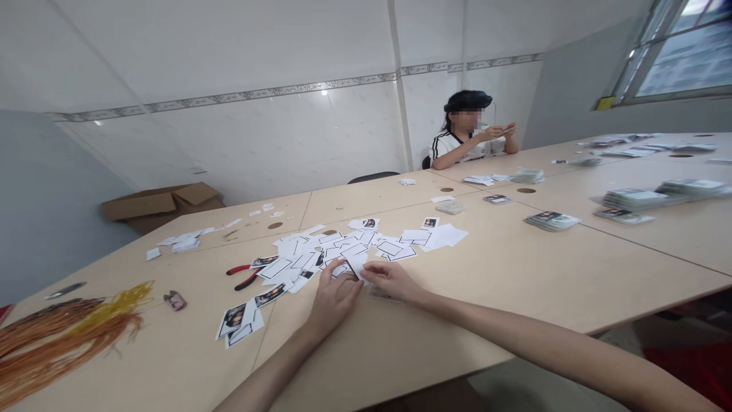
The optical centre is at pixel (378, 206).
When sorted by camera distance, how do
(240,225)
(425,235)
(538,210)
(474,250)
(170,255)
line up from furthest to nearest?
(240,225) → (170,255) → (538,210) → (425,235) → (474,250)

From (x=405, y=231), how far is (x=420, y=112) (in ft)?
6.202

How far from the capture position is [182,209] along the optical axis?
162.3 centimetres

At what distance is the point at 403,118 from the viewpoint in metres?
1.868

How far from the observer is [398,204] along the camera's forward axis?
71.0 cm

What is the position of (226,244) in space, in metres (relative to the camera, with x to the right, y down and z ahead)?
(-0.523, 0.176, 0.622)

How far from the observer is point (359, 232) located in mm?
533

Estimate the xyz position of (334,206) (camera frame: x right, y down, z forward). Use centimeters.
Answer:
(-18.4, 0.2, 77.7)

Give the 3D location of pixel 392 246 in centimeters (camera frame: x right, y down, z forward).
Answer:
(3.6, 13.6, 45.0)

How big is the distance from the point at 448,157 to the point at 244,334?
1201 millimetres

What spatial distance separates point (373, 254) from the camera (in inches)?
17.32

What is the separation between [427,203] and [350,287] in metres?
0.491

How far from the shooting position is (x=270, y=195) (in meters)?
2.011

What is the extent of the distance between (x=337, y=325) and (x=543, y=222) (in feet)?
1.705

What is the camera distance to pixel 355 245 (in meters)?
0.479

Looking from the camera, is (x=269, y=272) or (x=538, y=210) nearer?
(x=269, y=272)

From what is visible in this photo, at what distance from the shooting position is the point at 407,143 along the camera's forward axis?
2.061m

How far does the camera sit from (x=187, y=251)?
61.7 cm

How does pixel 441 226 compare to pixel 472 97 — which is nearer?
pixel 441 226

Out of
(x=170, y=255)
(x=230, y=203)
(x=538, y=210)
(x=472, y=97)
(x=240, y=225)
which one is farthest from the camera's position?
(x=230, y=203)

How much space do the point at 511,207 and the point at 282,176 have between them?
6.539 feet

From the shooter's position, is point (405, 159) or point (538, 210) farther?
point (405, 159)

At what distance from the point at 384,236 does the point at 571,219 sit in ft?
1.526
